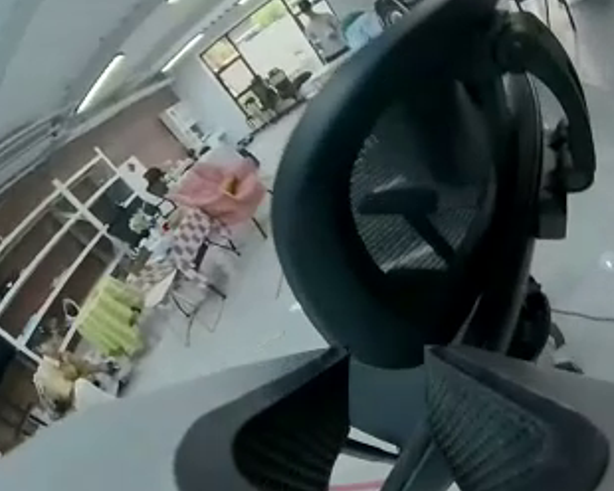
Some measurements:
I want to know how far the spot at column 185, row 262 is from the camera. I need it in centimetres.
It's 244.1 centimetres away.
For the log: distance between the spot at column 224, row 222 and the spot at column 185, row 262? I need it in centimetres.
That's roughly 64.3 centimetres.
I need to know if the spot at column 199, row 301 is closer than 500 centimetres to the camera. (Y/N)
Y.
